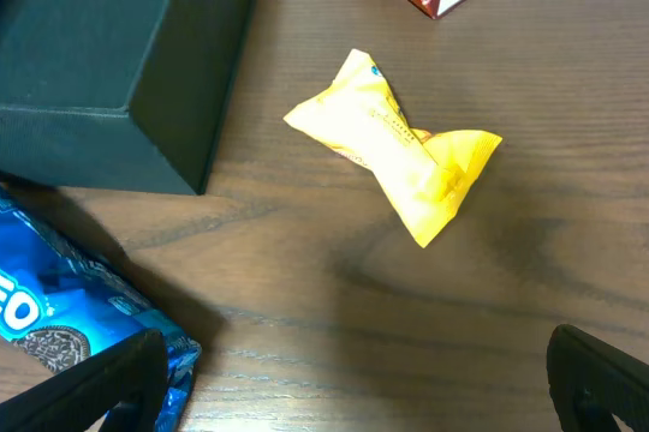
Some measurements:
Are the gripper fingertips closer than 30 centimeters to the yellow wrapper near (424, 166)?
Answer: yes
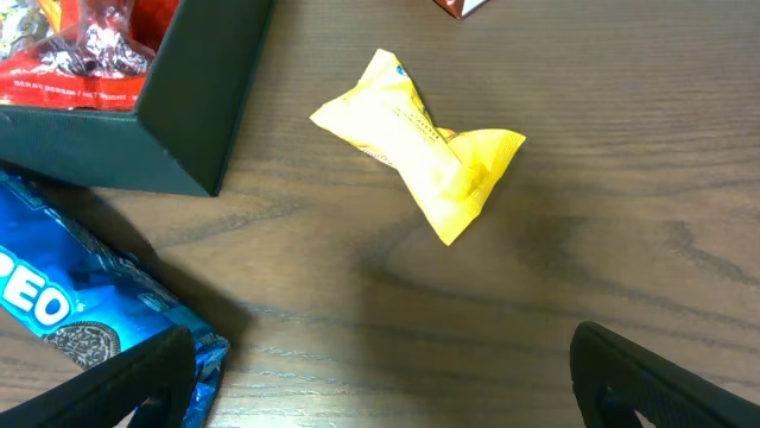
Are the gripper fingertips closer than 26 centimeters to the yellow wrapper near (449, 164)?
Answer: yes
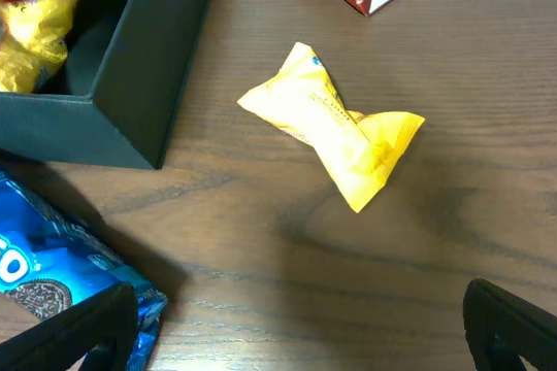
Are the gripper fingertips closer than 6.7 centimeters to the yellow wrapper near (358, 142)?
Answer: no
